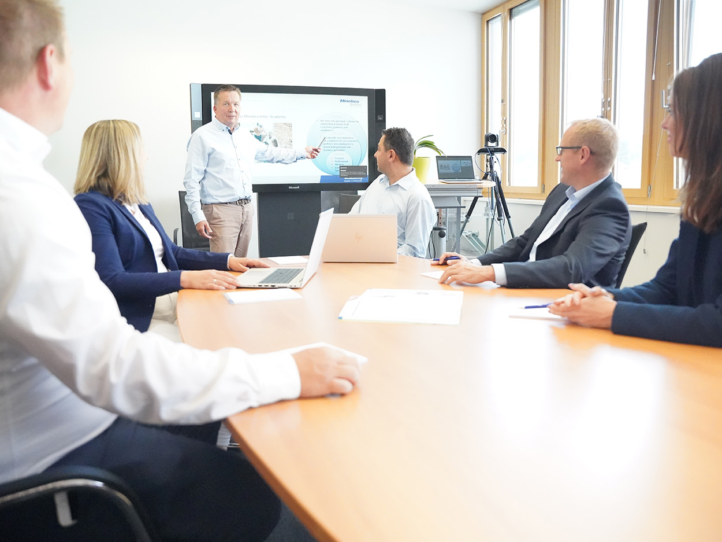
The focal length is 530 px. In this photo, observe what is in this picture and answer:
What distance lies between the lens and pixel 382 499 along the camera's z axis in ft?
1.78

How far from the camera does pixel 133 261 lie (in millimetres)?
1874

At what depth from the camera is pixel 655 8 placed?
3902 millimetres

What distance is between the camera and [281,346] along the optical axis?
109 centimetres

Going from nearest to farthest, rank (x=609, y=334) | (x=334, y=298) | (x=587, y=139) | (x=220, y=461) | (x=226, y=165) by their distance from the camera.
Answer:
(x=220, y=461)
(x=609, y=334)
(x=334, y=298)
(x=587, y=139)
(x=226, y=165)

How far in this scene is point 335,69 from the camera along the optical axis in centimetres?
543

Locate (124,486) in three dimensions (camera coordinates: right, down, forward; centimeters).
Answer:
(-29, 27, 66)

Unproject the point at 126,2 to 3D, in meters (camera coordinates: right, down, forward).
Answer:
(-2.05, -2.35, 4.68)

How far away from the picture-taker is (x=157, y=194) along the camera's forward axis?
195 inches

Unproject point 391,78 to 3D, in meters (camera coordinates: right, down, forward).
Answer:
(0.32, -2.06, 5.71)

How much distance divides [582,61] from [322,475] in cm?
512

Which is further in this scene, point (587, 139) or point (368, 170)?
point (368, 170)

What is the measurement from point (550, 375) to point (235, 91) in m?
3.49

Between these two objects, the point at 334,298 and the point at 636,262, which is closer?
the point at 334,298

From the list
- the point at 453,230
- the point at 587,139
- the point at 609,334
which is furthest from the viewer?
the point at 453,230

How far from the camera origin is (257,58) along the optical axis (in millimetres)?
5133

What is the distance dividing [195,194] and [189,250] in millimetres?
1747

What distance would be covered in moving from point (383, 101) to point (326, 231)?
2.72 metres

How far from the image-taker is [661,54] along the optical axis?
3900 mm

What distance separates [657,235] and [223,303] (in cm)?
361

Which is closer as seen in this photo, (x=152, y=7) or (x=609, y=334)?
(x=609, y=334)

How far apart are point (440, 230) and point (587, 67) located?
2030 mm

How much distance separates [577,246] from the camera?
178 cm
